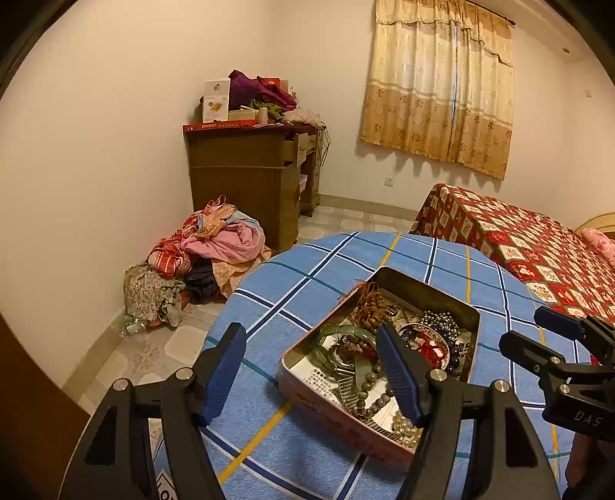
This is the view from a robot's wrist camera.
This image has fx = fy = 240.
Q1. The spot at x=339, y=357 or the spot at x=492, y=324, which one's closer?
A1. the spot at x=339, y=357

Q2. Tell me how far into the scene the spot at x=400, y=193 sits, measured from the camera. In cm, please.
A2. 210 centimeters

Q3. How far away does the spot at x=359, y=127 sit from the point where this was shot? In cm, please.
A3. 184 centimeters

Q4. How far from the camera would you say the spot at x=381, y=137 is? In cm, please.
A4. 180 centimeters

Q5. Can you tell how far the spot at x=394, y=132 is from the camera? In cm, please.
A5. 174 centimeters

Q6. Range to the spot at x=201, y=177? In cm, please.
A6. 117 centimeters

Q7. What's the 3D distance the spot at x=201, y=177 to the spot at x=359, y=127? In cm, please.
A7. 146 centimeters

